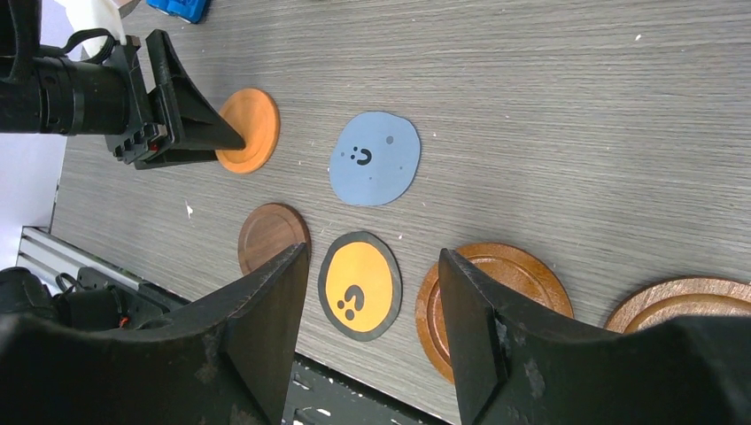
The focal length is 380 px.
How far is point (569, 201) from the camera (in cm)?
25.6
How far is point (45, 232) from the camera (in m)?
0.635
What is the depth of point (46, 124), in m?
0.278
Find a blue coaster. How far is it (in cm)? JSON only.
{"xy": [376, 150], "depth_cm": 32.7}
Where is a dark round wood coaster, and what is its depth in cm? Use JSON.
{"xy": [274, 229], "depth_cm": 36.9}
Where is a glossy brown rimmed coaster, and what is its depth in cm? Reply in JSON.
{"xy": [689, 296], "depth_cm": 21.6}
